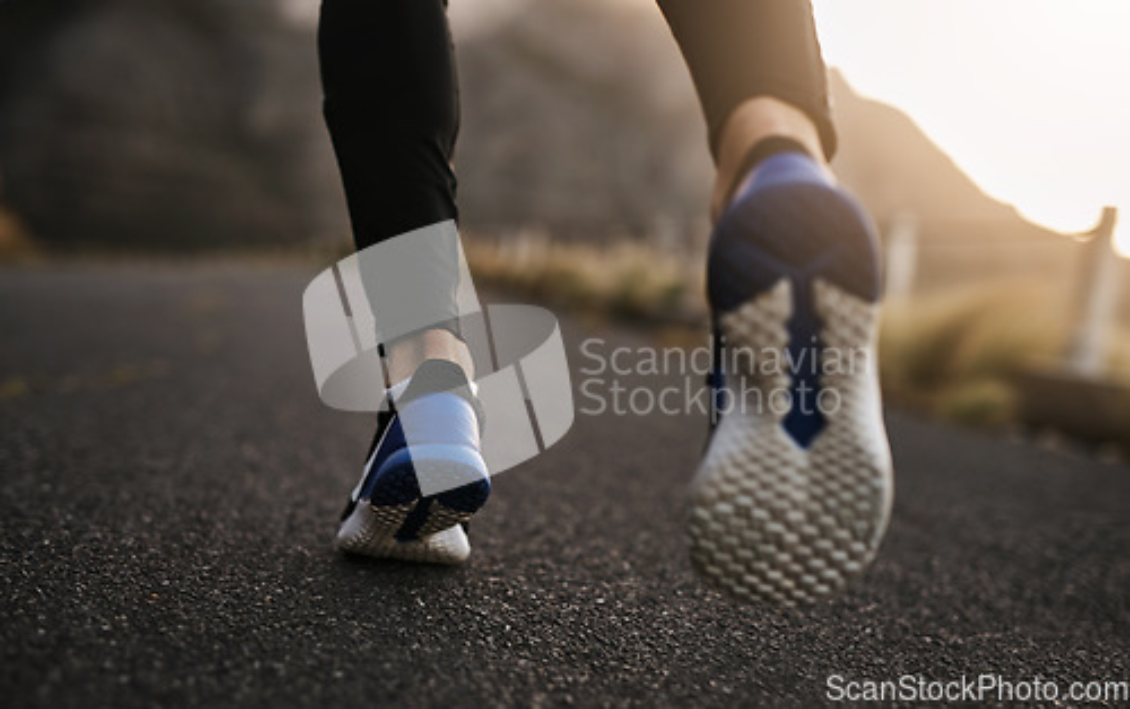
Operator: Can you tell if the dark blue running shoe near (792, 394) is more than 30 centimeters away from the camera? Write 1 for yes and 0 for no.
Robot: 1
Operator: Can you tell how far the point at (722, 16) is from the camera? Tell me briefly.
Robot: Maybe 70.7 centimeters.
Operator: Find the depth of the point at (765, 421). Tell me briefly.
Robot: Approximately 63.0 centimeters.
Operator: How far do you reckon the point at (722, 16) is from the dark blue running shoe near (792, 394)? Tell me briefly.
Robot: Straight line: 25.9 centimeters.
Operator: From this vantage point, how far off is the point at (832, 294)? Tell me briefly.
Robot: Looks like 62.0 centimeters.
